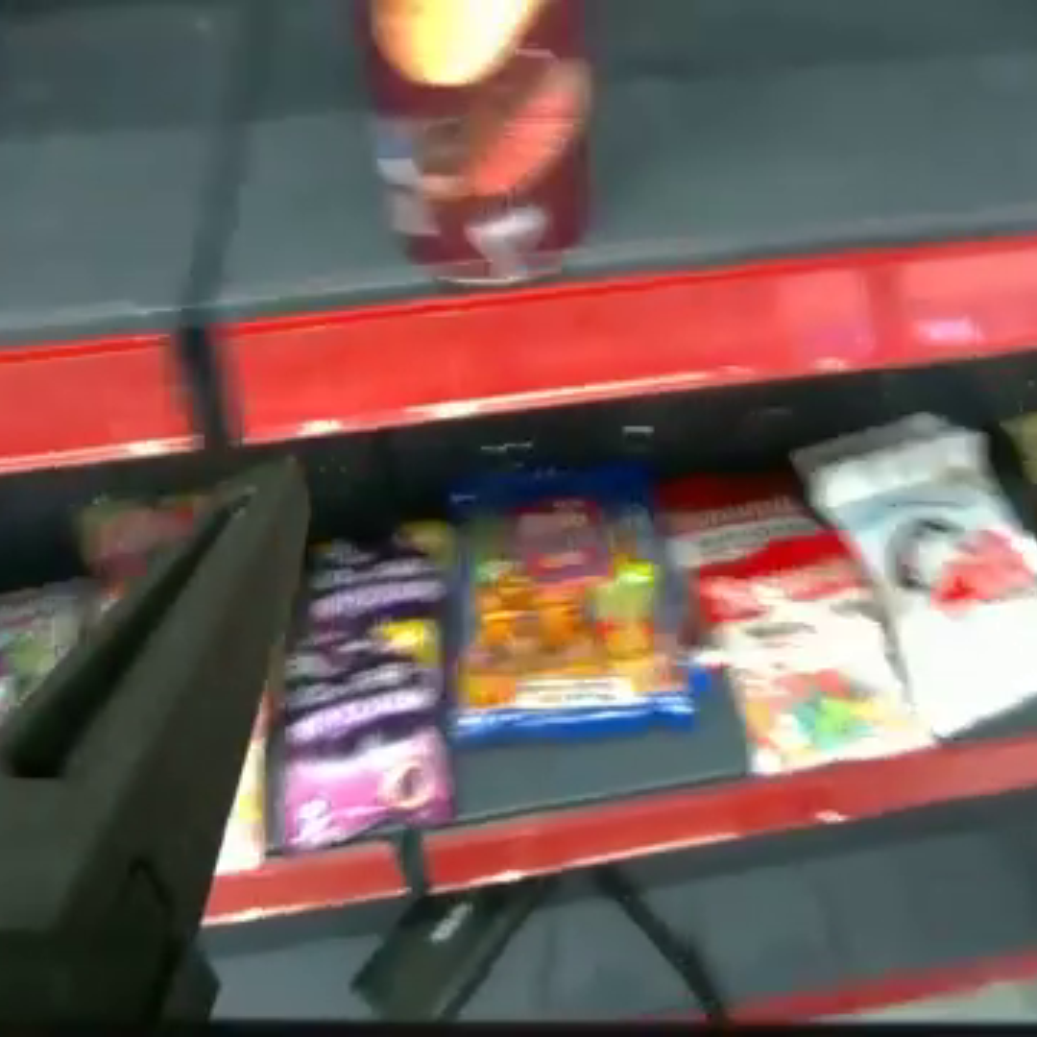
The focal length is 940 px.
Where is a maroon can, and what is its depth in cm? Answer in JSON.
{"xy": [476, 67], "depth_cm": 26.2}
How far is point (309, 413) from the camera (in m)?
0.319
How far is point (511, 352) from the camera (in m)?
0.320
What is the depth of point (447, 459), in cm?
77.8
